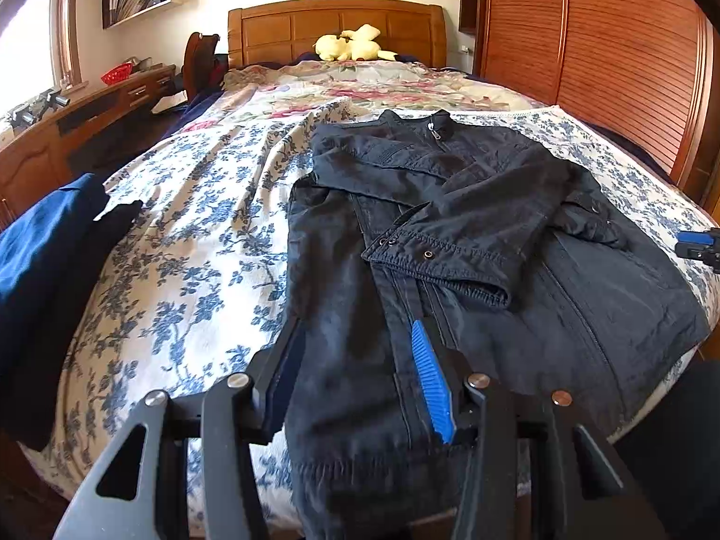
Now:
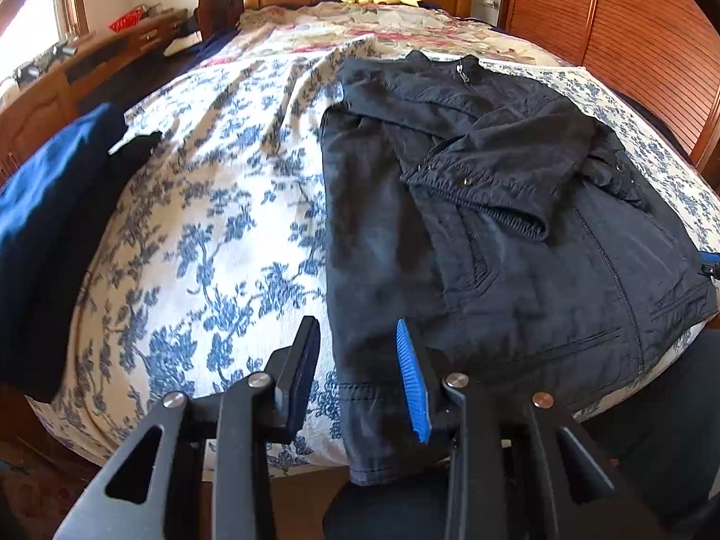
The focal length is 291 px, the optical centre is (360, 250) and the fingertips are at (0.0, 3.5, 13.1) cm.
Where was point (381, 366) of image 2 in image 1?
[327, 450]
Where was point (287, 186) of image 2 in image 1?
[254, 267]
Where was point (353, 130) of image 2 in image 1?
[320, 205]
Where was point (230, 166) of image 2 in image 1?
[203, 243]
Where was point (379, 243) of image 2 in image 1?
[334, 328]
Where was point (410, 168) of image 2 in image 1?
[372, 244]
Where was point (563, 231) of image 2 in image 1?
[531, 292]
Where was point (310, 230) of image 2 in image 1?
[272, 313]
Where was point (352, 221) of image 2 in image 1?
[309, 306]
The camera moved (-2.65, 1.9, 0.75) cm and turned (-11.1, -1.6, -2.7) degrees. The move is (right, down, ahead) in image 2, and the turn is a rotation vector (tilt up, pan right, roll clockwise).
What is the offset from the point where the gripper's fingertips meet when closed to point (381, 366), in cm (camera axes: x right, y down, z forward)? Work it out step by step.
Match in image 1: (327, 450)
Lens distortion: too large to triangulate
Depth ≈ 13.0 cm
Right of the camera ≈ 1.0 cm
Down from the camera ≈ 5.5 cm
Offset = (right, down, depth) - fingertips = (1.0, 5.5, 13.0) - (0.0, 3.5, 13.1) = (1.0, 2.0, -0.1) cm
Would closing now pinch that exact spot? no
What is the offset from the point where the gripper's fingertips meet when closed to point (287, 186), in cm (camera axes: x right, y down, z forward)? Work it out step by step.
Match in image 1: (254, 267)
Lens distortion: too large to triangulate
Depth ≈ 26.4 cm
Right of the camera ≈ -6.9 cm
Down from the camera ≈ -6.0 cm
Offset = (right, down, depth) - fingertips = (-6.9, -6.0, 26.4) - (0.0, 3.5, 13.1) = (-6.9, -9.5, 13.3) cm
Would closing now pinch that exact spot? no
